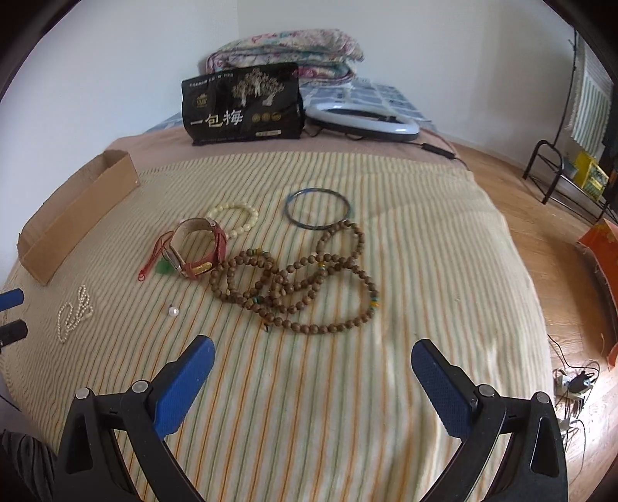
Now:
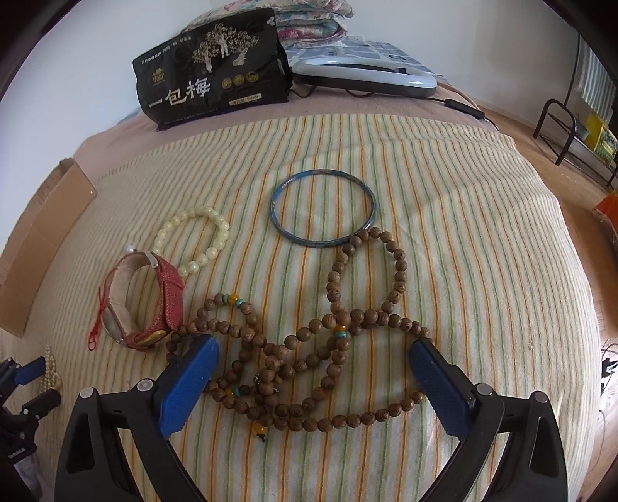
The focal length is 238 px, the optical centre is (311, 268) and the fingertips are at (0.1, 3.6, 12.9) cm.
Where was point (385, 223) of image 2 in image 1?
[355, 220]
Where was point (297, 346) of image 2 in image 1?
[294, 271]
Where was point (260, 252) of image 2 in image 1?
[277, 230]
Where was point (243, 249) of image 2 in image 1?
[266, 227]
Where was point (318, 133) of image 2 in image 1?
[320, 165]
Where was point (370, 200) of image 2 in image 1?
[348, 207]
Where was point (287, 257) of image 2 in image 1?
[294, 233]
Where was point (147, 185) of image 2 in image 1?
[192, 183]
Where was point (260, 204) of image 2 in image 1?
[279, 204]
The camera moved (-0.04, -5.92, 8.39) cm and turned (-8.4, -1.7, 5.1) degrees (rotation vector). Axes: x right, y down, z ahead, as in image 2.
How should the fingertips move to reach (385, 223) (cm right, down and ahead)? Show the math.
Same point in image 1: (355, 220)
Lens distortion: small
Corrected for the turn = (355, 220) rotated by (8.4, 1.7, -5.1) degrees = (358, 178)
Parallax in y = 178 - 223 = -45 px
Pixels from centre = 178 - 268 = -90 px
Depth = (focal length * move down - pixels from centre * move ahead) / parallax = (238 * (-5.92) - (-90) * 8.39) / (-45) = (-1408.96 - (-755.1)) / (-45) = -653.86 / (-45) = 14.5 cm
Right of the camera: about 4.8 cm
Down from the camera: about -2.9 cm
From the fingertips = (right, down, depth) - fingertips = (4.8, -2.9, 14.5) - (0.1, 3.6, 12.9) = (4.7, -6.5, 1.6) cm
Between the fingers? no
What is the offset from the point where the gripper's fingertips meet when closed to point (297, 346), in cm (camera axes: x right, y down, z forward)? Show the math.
Same point in image 1: (294, 271)
Lens distortion: small
Corrected for the turn = (294, 271) rotated by (8.4, 1.7, -5.1) degrees = (300, 237)
Parallax in y = 237 - 346 = -109 px
Pixels from centre = 237 - 268 = -31 px
Depth = (focal length * move down - pixels from centre * move ahead) / parallax = (238 * (-5.92) - (-31) * 8.39) / (-109) = (-1408.96 - (-260.09)) / (-109) = -1148.87 / (-109) = 10.5 cm
Right of the camera = (x - centre x) * depth / focal length = (297 - 311) * 10.5 / 238 = -0.6 cm
Down from the camera = (y - centre y) * depth / focal length = (346 - 268) * 10.5 / 238 = 3.4 cm
From the fingertips = (right, down, depth) - fingertips = (-0.6, 3.4, 10.5) - (0.1, 3.6, 12.9) = (-0.7, -0.2, -2.4) cm
Between the fingers? yes
